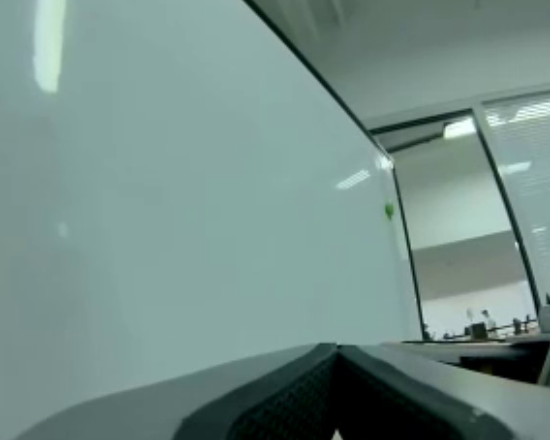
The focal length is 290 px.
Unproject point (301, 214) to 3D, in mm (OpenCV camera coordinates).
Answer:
(26, -6, 295)

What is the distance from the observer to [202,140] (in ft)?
0.709

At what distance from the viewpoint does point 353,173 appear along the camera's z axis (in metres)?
0.436

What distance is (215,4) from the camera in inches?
10.41

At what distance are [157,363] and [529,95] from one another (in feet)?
5.868

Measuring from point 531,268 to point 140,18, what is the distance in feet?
4.572

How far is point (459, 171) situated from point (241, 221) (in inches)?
132.12

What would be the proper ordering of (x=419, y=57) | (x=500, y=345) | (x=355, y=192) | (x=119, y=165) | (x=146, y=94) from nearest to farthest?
(x=500, y=345) < (x=119, y=165) < (x=146, y=94) < (x=355, y=192) < (x=419, y=57)

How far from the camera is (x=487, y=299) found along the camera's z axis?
8.088ft

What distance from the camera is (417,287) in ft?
1.781

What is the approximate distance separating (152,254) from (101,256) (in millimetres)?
29

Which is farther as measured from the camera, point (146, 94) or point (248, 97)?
point (248, 97)

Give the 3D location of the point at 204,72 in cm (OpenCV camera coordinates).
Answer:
(-6.3, -12.4, 23.4)

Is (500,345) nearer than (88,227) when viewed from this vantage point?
Yes

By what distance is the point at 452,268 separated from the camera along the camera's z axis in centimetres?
274.3

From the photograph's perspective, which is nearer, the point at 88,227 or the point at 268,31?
the point at 88,227

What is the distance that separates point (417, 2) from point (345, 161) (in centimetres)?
208.7

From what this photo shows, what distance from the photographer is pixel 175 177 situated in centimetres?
19.1

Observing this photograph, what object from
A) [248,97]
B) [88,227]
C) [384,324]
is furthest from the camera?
[384,324]

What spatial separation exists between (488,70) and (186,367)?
6.214ft

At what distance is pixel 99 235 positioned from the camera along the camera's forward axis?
0.477 ft

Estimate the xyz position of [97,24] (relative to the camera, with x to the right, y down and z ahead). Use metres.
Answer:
(-0.122, -0.125, 0.161)

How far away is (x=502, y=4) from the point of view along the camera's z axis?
1325 millimetres
